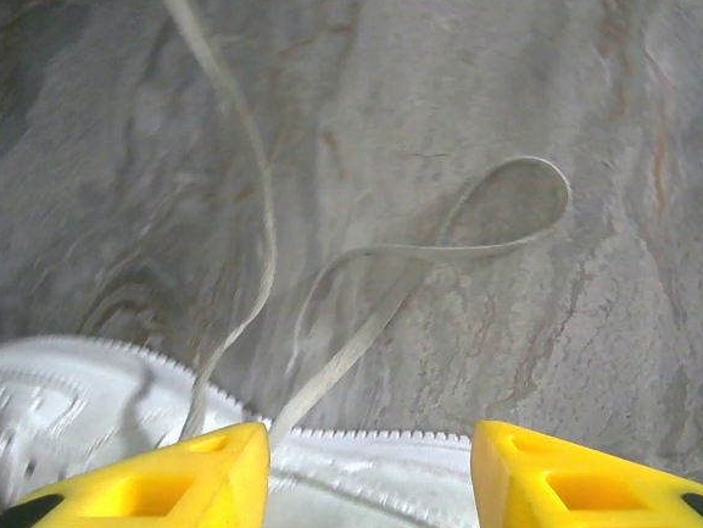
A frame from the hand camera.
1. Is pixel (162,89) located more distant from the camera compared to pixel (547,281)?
yes
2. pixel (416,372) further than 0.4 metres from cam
no
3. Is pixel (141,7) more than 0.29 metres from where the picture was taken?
no
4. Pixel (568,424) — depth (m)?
About 0.193 metres.
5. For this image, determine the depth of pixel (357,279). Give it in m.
Looks like 0.209 metres.
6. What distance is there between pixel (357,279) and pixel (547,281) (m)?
Approximately 0.079 metres.
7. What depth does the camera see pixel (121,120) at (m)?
The camera is 0.230 metres from pixel (121,120).
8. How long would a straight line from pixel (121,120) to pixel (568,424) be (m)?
Approximately 0.243 metres.
